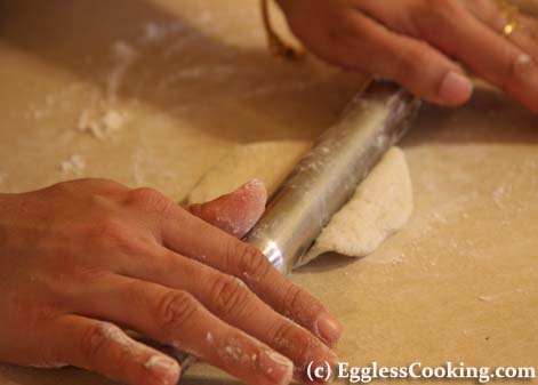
What's the distance to the dough near 350,221 from the camera position (mm)? Tell me briefly.
Answer:
515 mm or so.
Tell me the distance from the viewpoint to the stainless steel rolling pin near 330,175. [mm] Tell me briefly.
Answer:
About 524 mm from the camera.
Camera-to-point 512,202 range (mm)? Tell me briefly.
Answer:
536 mm from the camera.
Which is closer to where the photo was taken from, point 535,104 or point 185,10? Tell me briefly.
Answer:
It looks like point 535,104 is nearer.
Depth to point 442,289, please. [mm] Tell me briefly.
Answer:
493 mm or so.
Using depth, how far is the stainless steel rolling pin near 330,175 from the dough near 350,221 (mm)? Tell me briefly.
Answer:
approx 24 mm
